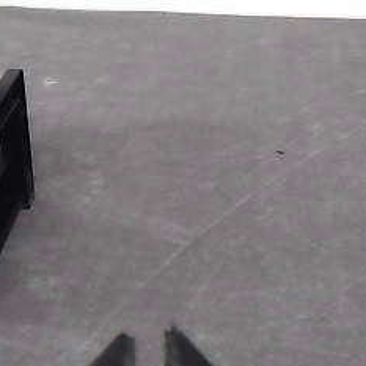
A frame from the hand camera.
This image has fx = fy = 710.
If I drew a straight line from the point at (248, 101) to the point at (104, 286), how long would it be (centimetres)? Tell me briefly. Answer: Looks like 23.8 centimetres.
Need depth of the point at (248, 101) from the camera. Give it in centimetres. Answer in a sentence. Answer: Its depth is about 52.9 centimetres.
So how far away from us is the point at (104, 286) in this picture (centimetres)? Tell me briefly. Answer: Approximately 33.6 centimetres.
